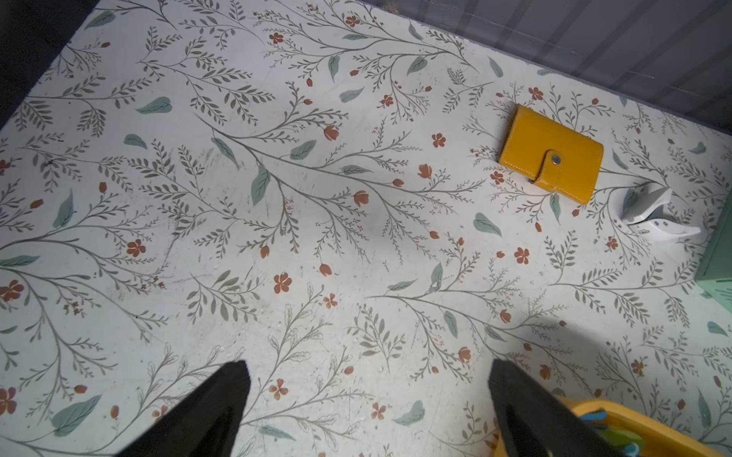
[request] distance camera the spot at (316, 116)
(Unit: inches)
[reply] 10.8 inches
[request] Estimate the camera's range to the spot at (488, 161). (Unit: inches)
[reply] 11.2 inches
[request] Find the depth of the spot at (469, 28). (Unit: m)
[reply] 0.345 meters
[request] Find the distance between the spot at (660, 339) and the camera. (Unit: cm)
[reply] 25.7 centimeters
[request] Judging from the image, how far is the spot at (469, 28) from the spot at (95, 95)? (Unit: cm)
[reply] 43.4 centimeters
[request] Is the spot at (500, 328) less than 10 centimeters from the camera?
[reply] No
